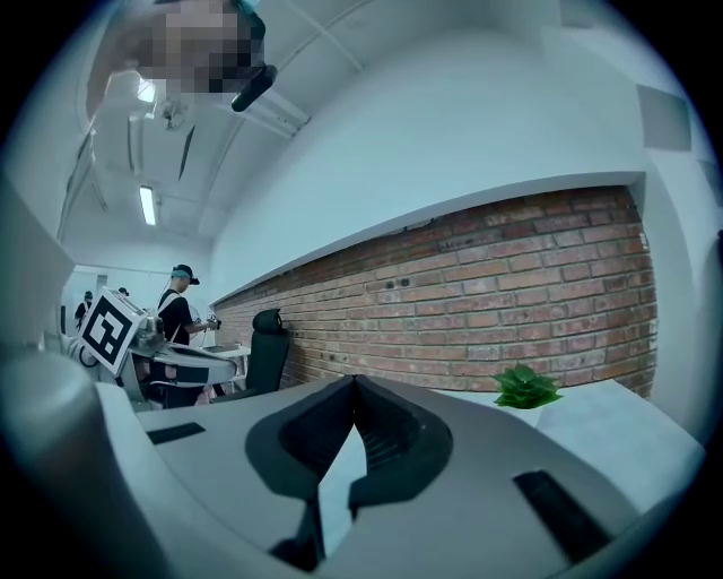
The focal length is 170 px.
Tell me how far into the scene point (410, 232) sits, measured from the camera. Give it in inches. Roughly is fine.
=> Around 27 in
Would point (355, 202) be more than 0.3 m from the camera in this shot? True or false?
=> True
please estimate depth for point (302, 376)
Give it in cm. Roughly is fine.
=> Around 105 cm
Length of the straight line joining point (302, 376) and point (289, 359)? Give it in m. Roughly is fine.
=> Around 0.18 m
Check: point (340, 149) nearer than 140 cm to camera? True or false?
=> True
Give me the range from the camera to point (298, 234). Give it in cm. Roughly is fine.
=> Around 95 cm
